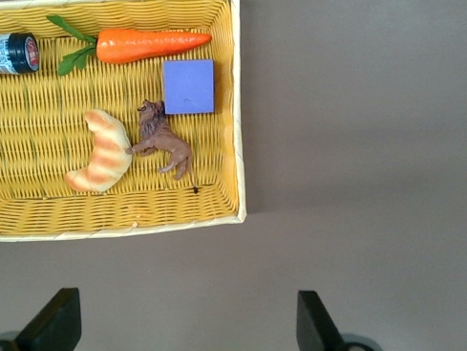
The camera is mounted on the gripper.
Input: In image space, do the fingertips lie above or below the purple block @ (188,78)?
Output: Below
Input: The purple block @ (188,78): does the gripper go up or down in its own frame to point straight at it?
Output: Up
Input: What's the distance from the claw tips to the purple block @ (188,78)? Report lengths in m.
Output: Approx. 0.32 meters
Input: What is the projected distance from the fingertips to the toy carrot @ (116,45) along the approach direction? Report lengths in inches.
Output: Approx. 12 inches
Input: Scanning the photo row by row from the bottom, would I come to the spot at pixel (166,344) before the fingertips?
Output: Yes
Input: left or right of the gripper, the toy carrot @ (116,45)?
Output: Left
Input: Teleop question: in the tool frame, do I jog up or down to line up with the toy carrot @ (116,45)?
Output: Up
